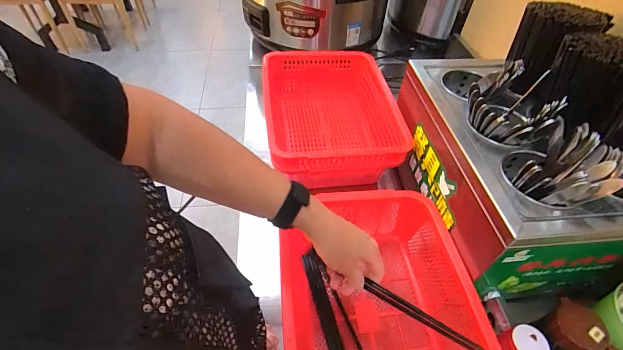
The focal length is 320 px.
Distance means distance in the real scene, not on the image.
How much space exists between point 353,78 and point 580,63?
0.460 m

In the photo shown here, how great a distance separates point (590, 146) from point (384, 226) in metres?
0.302

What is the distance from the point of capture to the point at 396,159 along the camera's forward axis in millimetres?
578

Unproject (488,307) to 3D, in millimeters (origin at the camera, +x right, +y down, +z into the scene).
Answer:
(270, 203, 488)

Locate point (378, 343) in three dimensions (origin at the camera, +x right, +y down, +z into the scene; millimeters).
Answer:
(100, 252, 479)

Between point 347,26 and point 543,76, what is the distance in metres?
0.552

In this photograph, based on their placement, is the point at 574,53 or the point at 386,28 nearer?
the point at 574,53

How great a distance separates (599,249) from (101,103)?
581 mm

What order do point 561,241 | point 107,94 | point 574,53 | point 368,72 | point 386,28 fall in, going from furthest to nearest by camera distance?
1. point 386,28
2. point 368,72
3. point 574,53
4. point 561,241
5. point 107,94

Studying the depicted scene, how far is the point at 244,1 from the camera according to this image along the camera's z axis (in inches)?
36.49

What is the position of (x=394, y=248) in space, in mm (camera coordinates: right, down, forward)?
(145, 128, 558)

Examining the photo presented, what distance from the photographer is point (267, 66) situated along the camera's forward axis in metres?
0.755

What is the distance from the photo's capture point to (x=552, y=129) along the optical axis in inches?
18.09

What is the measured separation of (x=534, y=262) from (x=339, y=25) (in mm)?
743

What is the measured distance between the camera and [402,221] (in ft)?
1.817

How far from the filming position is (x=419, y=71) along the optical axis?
0.601m

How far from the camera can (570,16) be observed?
0.474 meters

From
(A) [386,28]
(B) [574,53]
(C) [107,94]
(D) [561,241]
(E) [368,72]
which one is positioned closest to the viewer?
(C) [107,94]

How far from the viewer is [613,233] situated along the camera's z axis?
15.30 inches

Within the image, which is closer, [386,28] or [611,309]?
[611,309]

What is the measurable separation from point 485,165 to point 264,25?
750 mm

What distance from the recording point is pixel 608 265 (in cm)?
44.8
